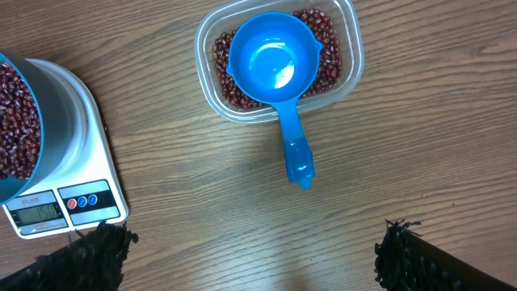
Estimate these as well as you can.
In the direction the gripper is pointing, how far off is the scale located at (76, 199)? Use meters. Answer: 0.202 m
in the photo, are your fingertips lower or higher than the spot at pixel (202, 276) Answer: Higher
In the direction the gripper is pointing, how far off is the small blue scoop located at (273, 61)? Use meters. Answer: 0.235 m
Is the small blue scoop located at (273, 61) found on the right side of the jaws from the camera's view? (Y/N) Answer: Y
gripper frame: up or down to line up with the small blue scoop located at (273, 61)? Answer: Up
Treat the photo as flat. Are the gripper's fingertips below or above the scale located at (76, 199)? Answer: Below
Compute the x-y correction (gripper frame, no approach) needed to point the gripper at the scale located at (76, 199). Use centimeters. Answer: Left by 23.3 cm, down by 13.2 cm
